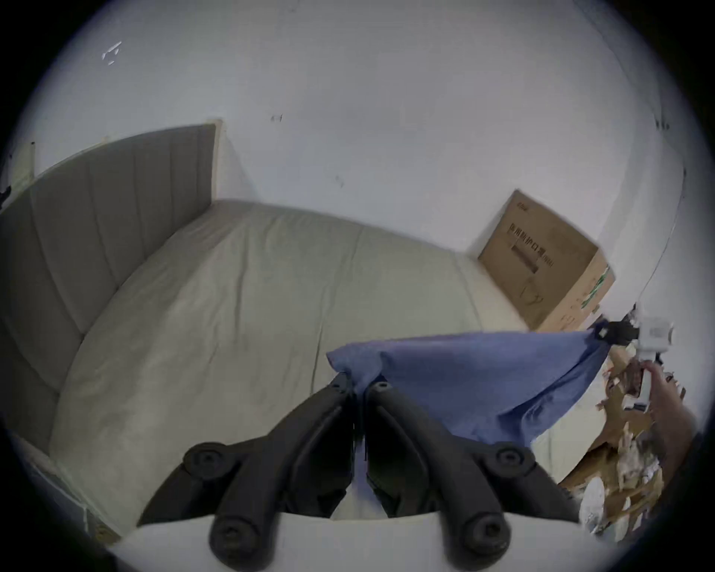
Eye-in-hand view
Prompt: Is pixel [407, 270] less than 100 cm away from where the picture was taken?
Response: Yes.

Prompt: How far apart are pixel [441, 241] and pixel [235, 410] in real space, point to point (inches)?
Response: They're about 45.3 in apart.

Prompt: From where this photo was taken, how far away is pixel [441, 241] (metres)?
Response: Estimated at 1.094 m.

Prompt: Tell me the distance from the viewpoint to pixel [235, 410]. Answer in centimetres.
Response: Pixel [235, 410] sits about 26.8 cm away.

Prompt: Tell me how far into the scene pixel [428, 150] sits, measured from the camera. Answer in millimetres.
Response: About 779 mm.

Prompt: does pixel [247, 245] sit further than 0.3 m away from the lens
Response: Yes.

